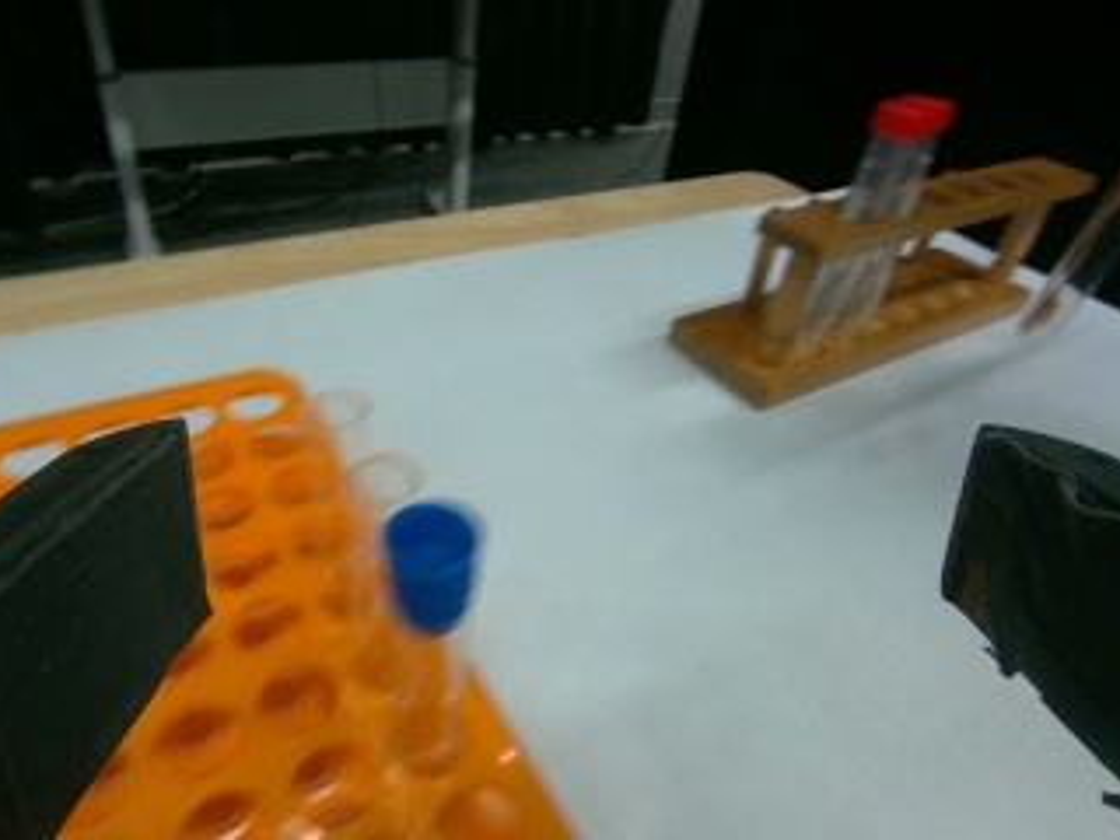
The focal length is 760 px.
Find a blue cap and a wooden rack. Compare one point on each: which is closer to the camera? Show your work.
Blue cap: pixel (432, 530), depth: about 12.6 cm
Wooden rack: pixel (950, 295), depth: about 44.5 cm
Compare the depths: 12.6 < 44.5
Answer: blue cap
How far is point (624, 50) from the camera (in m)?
2.462
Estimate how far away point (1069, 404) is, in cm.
39.3
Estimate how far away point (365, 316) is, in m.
0.396
